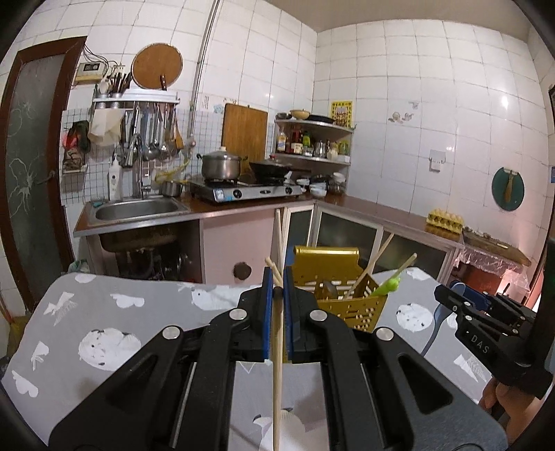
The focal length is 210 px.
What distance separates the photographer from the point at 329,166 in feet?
6.646

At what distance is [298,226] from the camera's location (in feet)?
5.034

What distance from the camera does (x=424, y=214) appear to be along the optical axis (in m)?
1.480

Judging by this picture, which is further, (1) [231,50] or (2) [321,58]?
(2) [321,58]

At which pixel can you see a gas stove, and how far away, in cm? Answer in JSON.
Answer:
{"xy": [246, 191], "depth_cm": 120.2}

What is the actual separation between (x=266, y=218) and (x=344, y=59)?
187.0cm

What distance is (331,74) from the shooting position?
185.1cm

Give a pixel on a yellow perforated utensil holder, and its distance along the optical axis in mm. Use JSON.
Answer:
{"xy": [350, 301], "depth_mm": 250}

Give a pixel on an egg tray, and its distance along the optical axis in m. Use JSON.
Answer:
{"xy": [445, 220], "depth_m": 1.140}

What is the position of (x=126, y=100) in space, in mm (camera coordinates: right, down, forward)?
(-884, -705, 870)

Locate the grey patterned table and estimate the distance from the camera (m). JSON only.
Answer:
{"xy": [103, 312], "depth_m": 0.274}

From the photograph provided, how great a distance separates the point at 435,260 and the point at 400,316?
938 millimetres

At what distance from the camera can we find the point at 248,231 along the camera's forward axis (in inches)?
50.29

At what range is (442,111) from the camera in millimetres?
1185

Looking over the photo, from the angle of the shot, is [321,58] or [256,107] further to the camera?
[321,58]

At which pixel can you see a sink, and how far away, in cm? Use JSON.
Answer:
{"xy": [135, 210], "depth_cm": 91.2}

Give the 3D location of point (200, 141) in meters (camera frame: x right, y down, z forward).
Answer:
(-0.555, -0.574, 1.403)

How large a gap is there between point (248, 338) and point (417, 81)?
6.933 feet

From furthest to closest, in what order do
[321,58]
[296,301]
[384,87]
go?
[321,58] → [384,87] → [296,301]

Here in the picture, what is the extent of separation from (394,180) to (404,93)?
0.812m

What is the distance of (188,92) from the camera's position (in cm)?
121.1

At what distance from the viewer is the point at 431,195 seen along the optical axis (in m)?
1.409

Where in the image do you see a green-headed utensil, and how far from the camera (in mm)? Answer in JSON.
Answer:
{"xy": [390, 286], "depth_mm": 250}
